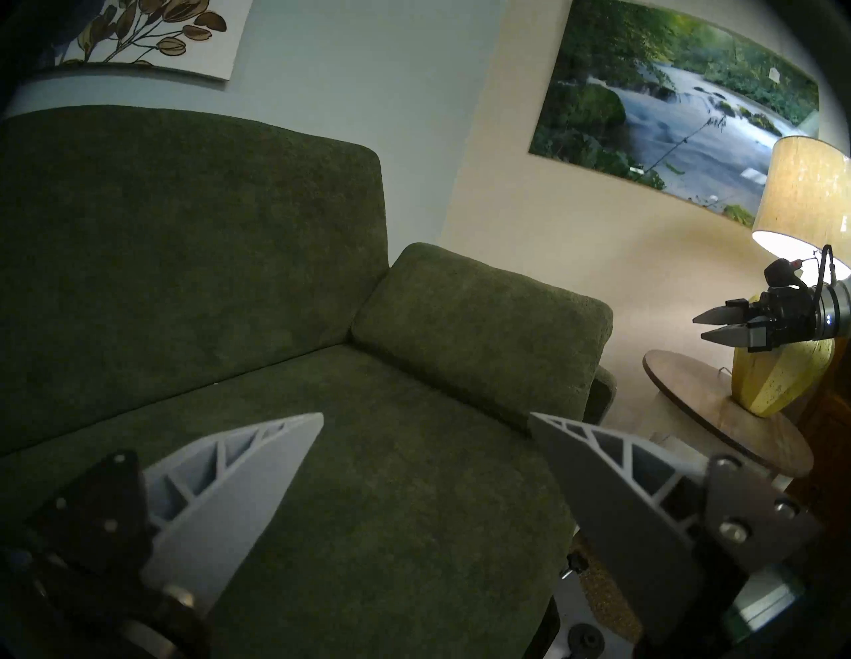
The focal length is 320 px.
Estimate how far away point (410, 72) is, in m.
1.098
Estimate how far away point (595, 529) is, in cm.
7.6
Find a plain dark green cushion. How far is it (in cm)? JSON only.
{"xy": [509, 341], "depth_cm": 56.0}
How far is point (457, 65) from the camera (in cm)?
126.2
